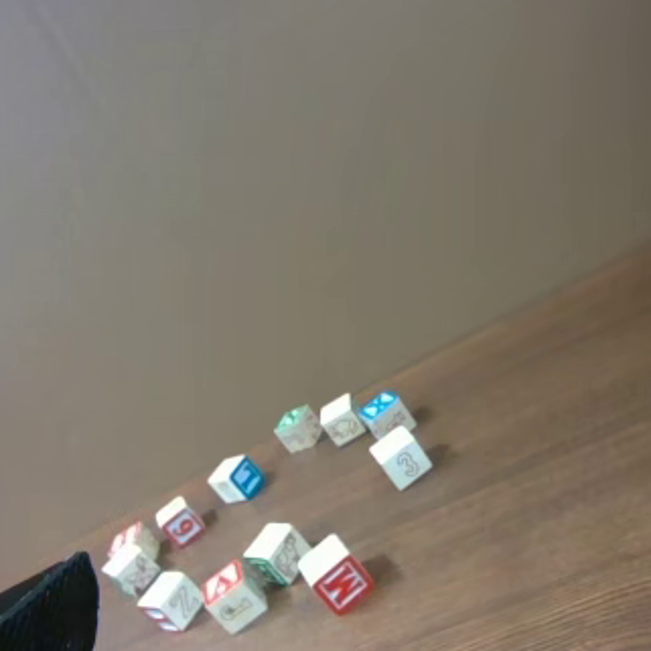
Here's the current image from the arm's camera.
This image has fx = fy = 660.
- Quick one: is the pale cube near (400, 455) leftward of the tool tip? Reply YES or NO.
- YES
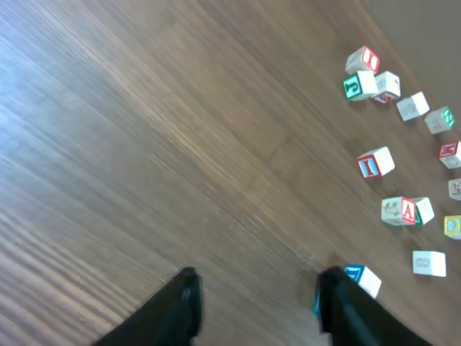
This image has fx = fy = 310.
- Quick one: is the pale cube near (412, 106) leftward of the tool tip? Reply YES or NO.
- NO
